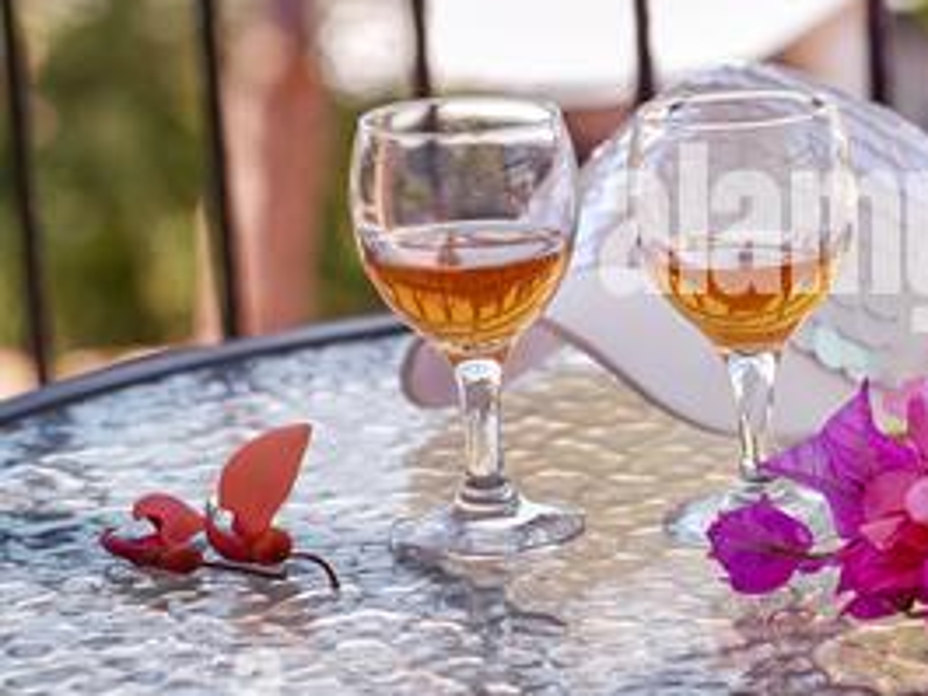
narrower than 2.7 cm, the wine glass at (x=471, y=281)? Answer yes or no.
No
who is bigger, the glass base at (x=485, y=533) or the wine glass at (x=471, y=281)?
wine glass
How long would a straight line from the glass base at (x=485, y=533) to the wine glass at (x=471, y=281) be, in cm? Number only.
8
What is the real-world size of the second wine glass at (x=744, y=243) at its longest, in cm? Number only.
14
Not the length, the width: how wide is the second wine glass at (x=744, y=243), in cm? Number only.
6
